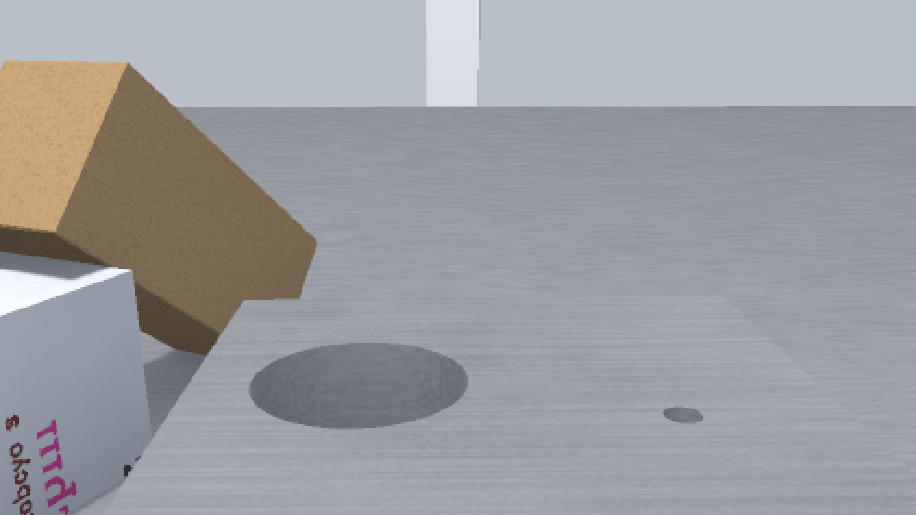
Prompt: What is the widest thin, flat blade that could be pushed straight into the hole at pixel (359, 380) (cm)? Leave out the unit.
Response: 3

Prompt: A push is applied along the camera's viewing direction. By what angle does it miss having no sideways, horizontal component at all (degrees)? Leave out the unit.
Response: 75

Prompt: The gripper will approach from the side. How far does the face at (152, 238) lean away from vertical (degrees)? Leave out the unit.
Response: 0

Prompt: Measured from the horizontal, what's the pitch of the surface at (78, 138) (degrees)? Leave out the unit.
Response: 52

